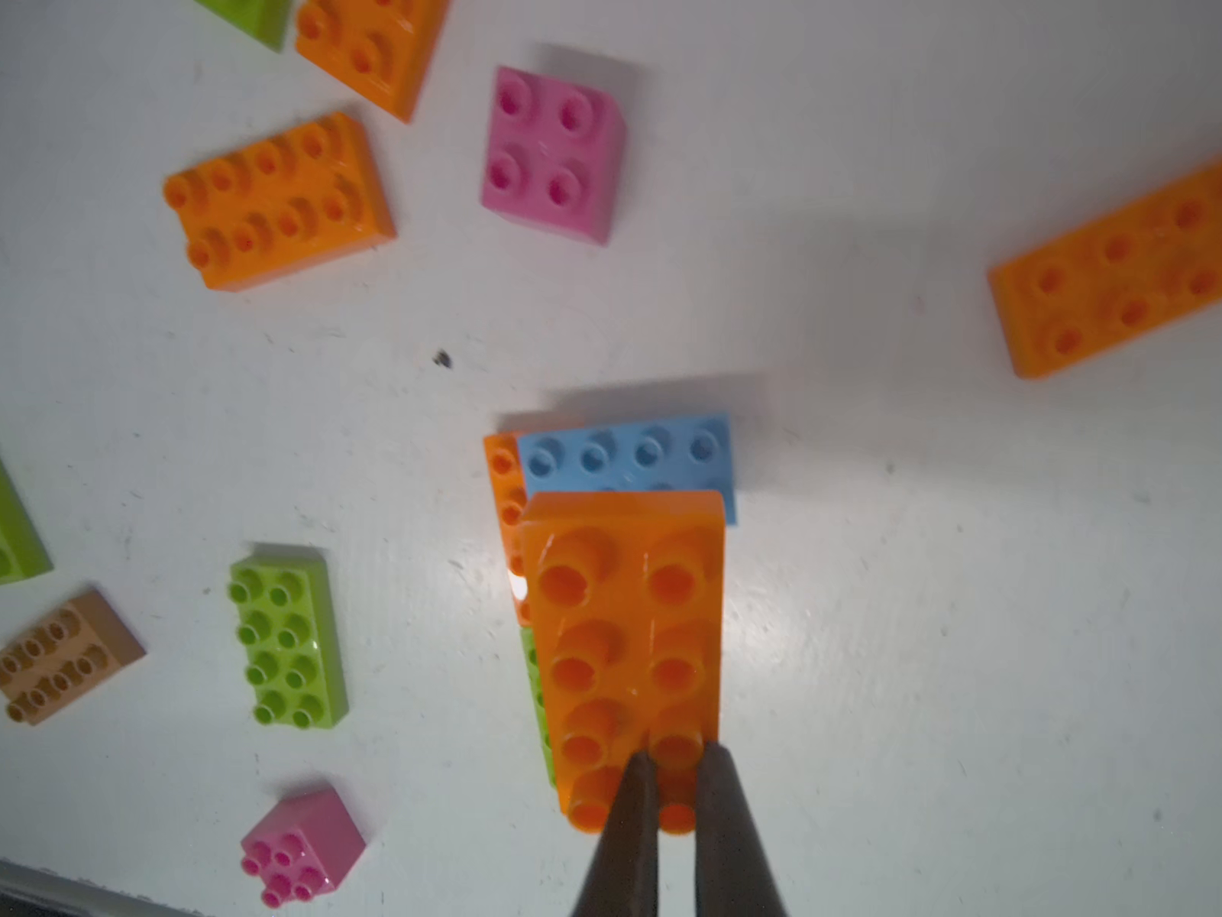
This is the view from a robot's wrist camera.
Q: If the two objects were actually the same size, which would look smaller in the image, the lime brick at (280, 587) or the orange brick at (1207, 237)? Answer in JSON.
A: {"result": "the lime brick"}
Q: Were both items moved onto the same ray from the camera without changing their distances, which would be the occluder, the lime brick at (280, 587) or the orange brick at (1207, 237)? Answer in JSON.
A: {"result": "the orange brick"}
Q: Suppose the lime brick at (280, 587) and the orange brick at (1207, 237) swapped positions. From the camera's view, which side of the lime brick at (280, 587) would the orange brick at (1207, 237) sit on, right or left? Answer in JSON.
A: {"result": "left"}
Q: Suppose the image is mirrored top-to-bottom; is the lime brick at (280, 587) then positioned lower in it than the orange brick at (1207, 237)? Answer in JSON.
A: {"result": "no"}
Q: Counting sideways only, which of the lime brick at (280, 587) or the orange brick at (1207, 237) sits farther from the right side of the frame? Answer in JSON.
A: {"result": "the lime brick"}
